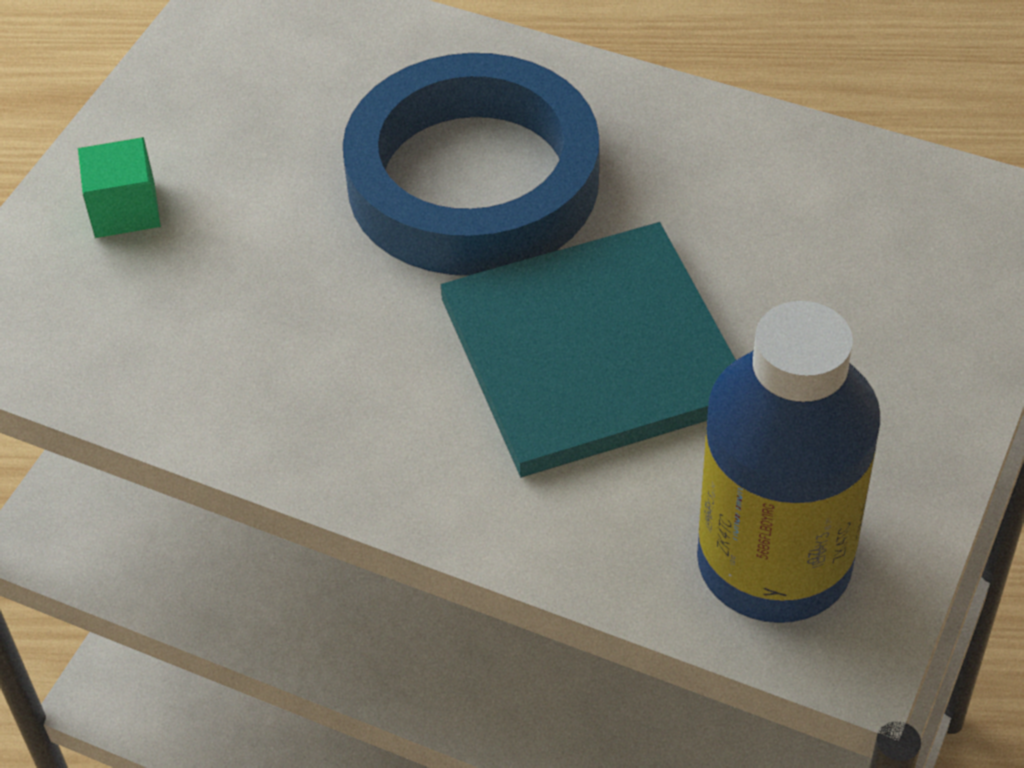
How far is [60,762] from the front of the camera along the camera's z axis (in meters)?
1.05

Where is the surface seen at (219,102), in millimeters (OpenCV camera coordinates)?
(-127, -122, 878)

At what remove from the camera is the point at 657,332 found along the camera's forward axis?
77.8cm

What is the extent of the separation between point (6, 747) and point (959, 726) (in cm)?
55.8

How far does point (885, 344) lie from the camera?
0.78 metres

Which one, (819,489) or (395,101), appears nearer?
(819,489)

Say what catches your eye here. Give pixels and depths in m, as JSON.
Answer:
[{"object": "bottle", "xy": [787, 468], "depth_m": 0.639}]

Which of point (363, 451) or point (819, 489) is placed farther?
point (363, 451)

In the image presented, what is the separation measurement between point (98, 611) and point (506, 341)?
0.789 feet

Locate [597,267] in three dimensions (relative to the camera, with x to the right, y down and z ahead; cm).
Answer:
(3.4, -4.6, 80.0)

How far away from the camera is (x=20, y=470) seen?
131.5cm

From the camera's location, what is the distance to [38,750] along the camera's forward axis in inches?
40.47

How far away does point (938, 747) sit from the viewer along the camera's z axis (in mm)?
1152

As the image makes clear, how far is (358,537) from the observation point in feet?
2.41

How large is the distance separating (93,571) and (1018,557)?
24.06 inches

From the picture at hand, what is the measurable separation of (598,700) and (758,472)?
239 millimetres

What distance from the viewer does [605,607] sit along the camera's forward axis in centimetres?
71.3

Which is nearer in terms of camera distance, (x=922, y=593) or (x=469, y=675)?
(x=922, y=593)
